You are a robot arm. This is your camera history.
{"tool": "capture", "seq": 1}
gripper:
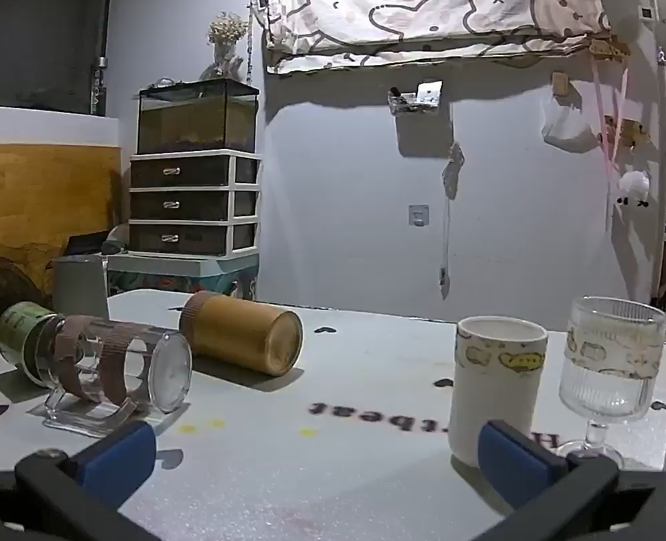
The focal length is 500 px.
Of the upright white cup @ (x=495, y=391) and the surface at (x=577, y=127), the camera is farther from the surface at (x=577, y=127).
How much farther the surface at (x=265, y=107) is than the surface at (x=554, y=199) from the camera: 0.218 m.
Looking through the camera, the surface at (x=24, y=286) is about 0.982 m away.
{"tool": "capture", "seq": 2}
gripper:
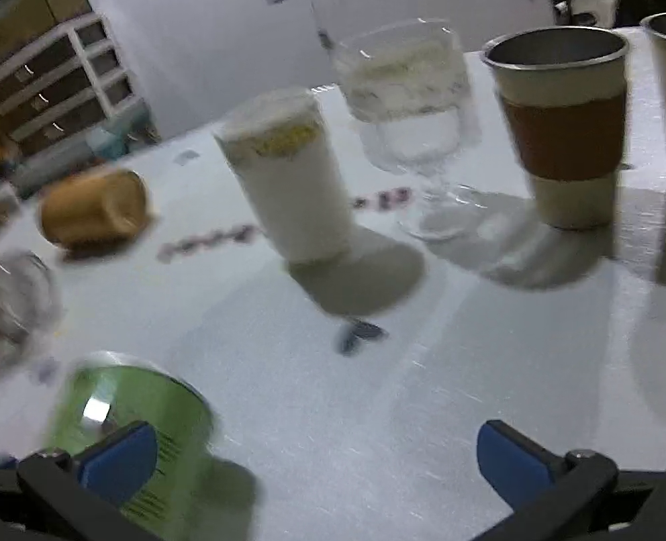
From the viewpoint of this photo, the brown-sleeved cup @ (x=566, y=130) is 0.224 m away.
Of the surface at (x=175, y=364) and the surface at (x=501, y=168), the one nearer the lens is the surface at (x=175, y=364).
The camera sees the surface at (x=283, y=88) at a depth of 1.266 m.
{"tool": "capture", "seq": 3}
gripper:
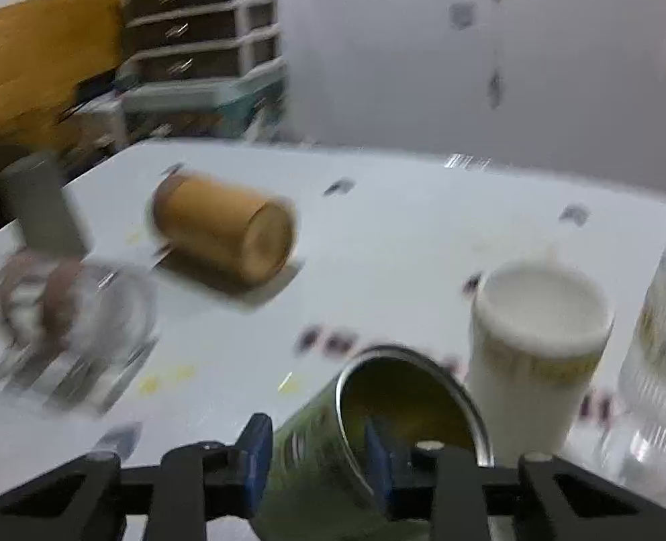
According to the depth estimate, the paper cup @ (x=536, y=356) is 0.186 m from the camera.
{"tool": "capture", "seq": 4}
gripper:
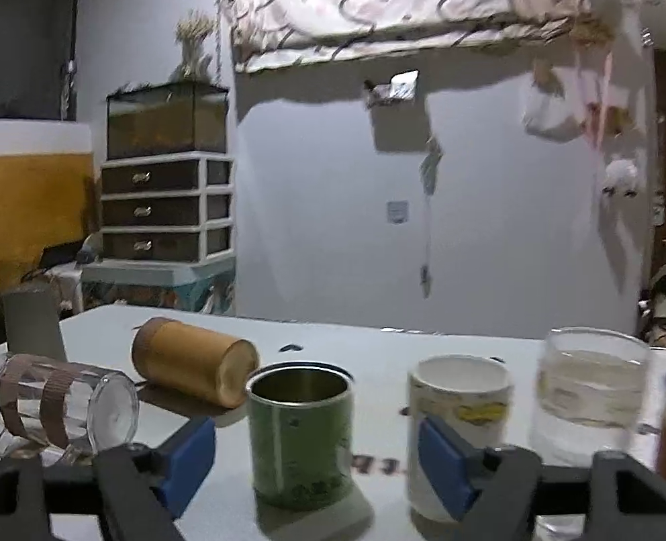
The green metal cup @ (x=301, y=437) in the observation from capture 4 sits 0.301 m from the camera.
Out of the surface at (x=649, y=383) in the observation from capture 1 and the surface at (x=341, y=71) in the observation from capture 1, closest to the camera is the surface at (x=649, y=383) in the observation from capture 1.
